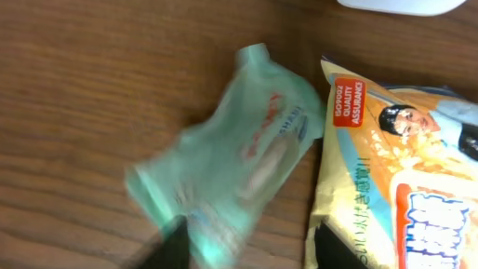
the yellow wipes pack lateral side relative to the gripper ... Right
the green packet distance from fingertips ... 2.1 in
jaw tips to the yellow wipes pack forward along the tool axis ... 2.0 in
